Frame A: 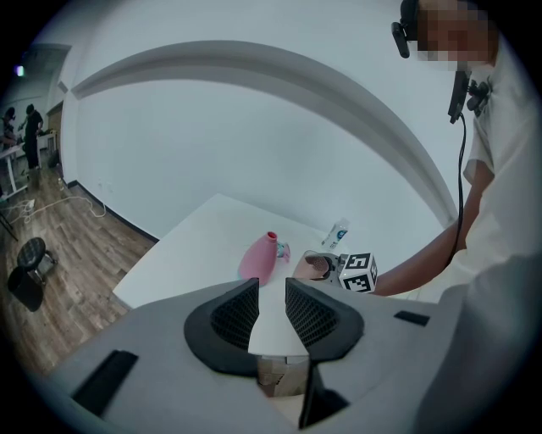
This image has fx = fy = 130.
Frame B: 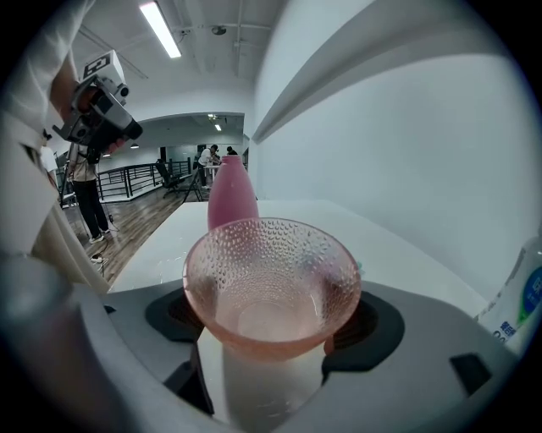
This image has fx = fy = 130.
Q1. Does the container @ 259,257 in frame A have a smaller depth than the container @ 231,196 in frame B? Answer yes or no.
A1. No

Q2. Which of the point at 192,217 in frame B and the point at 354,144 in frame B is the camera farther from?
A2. point at 354,144 in frame B

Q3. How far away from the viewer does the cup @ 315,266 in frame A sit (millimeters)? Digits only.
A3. 326

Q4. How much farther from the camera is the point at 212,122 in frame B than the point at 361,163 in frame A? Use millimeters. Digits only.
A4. 3224

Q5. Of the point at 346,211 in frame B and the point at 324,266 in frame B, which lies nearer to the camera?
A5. point at 324,266 in frame B

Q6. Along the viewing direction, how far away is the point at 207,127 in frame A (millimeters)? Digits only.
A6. 559

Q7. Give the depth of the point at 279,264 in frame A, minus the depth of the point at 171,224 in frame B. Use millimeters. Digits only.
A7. 127

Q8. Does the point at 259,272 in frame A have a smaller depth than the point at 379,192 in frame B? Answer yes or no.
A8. Yes

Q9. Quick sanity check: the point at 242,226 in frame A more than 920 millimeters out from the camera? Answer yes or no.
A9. No

